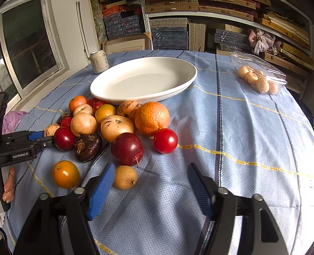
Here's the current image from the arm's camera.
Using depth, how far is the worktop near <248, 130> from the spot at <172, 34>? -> 135.6 centimetres
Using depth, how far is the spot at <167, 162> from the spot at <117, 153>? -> 6.2 centimetres
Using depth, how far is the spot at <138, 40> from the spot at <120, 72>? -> 113.5 centimetres
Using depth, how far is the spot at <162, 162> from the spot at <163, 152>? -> 1.3 centimetres
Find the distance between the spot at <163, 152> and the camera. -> 15.9 centimetres
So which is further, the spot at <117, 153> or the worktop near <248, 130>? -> the worktop near <248, 130>
